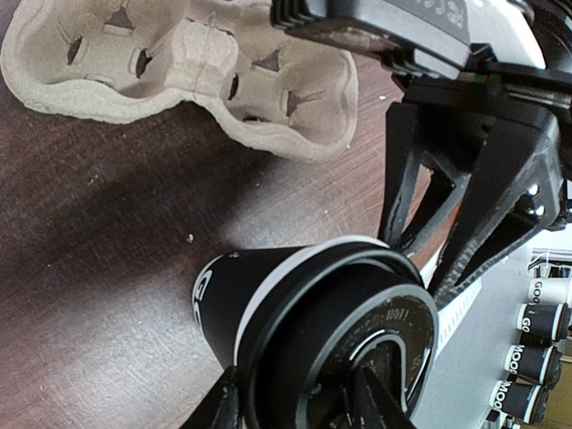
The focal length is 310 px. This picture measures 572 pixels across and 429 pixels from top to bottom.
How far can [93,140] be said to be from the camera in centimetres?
15.1

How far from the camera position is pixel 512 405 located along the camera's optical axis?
0.422m

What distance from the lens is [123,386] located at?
0.154 metres

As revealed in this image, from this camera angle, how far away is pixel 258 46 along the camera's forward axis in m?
0.190

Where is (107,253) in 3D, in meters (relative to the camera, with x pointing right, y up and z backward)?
(-0.103, -0.022, -0.156)

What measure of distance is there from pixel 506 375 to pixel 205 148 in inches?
28.76

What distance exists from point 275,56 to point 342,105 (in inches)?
2.42

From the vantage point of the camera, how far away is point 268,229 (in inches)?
8.35

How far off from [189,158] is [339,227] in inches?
5.12

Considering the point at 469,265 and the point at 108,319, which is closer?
the point at 469,265

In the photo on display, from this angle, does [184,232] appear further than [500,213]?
Yes

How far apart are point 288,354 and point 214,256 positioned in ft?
0.394

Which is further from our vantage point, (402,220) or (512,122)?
(402,220)

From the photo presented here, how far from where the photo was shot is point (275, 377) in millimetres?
81

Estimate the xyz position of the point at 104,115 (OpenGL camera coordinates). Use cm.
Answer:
(-8.3, 4.5, -11.9)

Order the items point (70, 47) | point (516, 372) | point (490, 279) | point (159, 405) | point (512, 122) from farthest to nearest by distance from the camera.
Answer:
1. point (516, 372)
2. point (490, 279)
3. point (159, 405)
4. point (70, 47)
5. point (512, 122)

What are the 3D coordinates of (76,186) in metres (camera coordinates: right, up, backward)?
(-0.119, 0.016, -0.146)

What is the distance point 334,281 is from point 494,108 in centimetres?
8.3

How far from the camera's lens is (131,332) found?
16.1 cm

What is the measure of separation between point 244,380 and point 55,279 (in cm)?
13.2

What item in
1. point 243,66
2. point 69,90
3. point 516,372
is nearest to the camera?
point 69,90

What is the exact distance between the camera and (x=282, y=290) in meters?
0.088

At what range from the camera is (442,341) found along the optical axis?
0.333m
